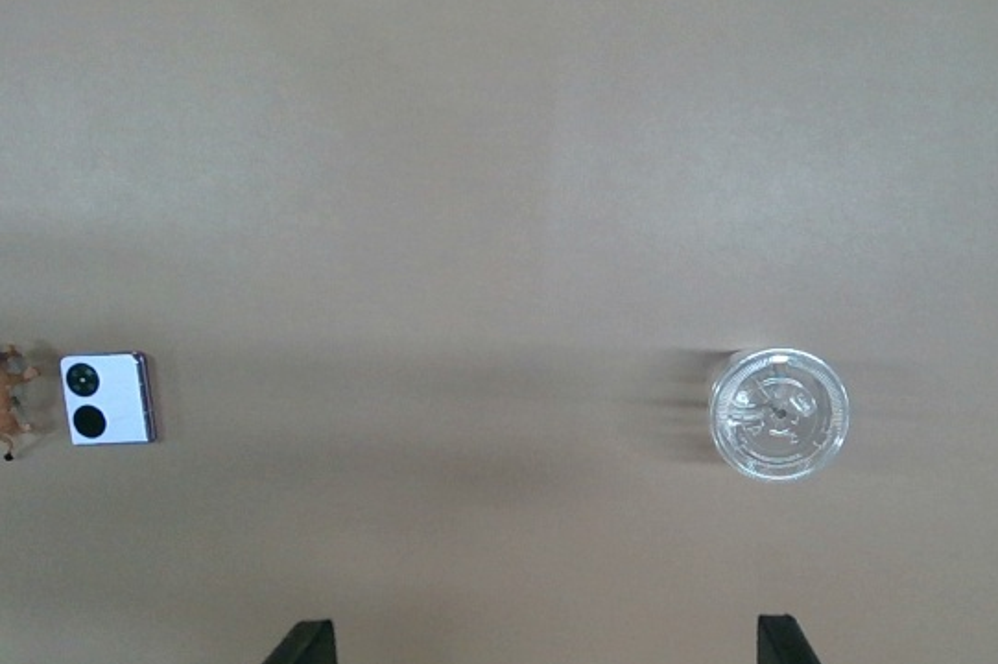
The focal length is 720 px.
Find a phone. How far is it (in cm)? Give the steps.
Position in the image: (107, 390)
Opposite edges: (102, 353), (113, 442)
Size in the image = √((113 - 102)² + (442 - 353)²) = 90 px
Physical size ≈ 8.5 cm
Depth = focal length × physical size / size in the image = 720 × 8.5 / 90 = 68.0 cm
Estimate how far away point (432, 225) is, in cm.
64.3
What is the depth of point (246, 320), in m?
0.666
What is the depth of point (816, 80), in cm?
60.6
